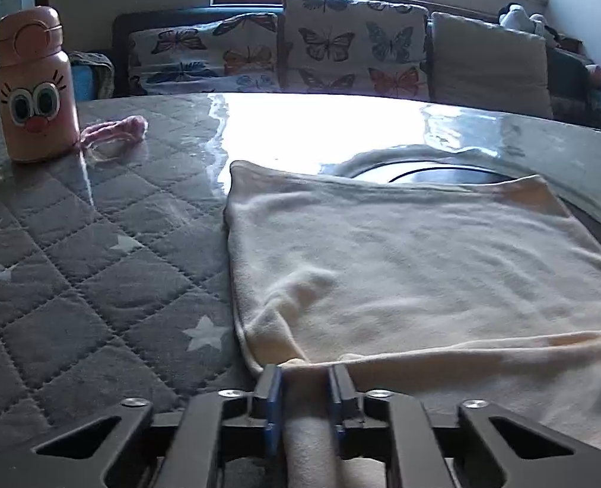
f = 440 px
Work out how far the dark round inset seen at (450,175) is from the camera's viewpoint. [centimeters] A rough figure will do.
40 cm
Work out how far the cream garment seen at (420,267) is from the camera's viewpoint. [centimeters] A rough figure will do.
27 cm
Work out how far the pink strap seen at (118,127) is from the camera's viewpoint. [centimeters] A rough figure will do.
41 cm
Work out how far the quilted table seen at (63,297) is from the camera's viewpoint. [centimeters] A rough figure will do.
23 cm
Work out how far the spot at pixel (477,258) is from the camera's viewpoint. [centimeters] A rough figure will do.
28 cm
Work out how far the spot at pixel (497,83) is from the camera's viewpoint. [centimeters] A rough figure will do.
175 cm
